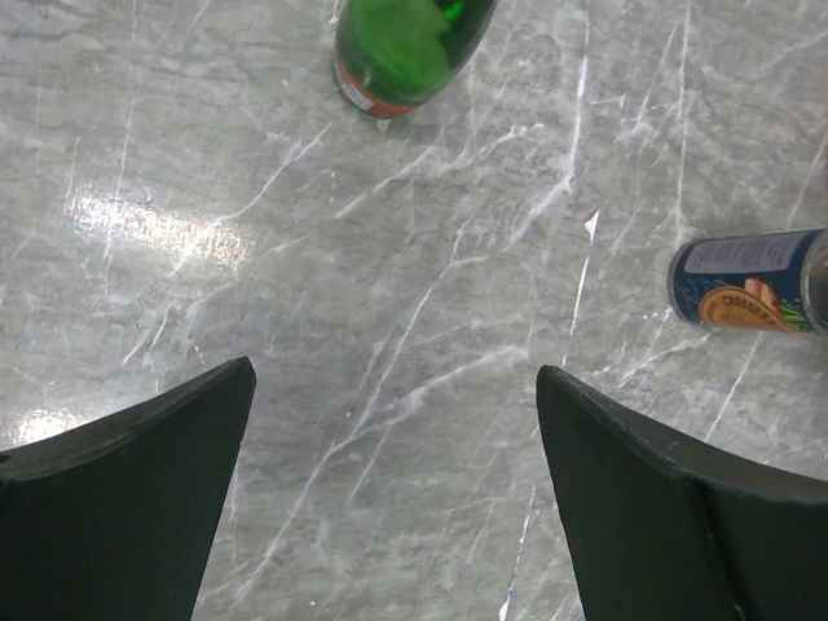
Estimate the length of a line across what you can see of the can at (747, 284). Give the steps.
True size ≈ 6.7 cm
Opposite edges: (747, 236), (747, 327)
Apparent size = 327 − 236 = 91 px
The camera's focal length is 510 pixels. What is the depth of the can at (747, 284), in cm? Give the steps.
Distance = focal length × true size ÷ apparent size = 510 × 6.7 ÷ 91 = 37.5 cm
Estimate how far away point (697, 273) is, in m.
0.388
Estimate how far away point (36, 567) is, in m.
0.066
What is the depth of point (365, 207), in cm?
32.5
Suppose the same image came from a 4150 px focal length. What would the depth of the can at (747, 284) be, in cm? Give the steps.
Distance = focal length × true size ÷ apparent size = 4150 × 6.7 ÷ 91 = 305.5 cm
